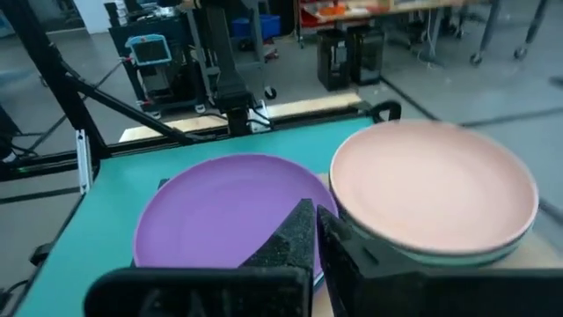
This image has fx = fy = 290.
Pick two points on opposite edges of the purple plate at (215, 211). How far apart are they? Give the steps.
True size ≈ 18.4 cm
Opposite edges: (134, 260), (304, 168)
Size in pixels = sqrt((304 - 134)^2 + (260 - 168)^2) = 193 px
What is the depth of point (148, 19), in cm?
217.3
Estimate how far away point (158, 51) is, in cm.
223.1
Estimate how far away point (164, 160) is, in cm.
68.3
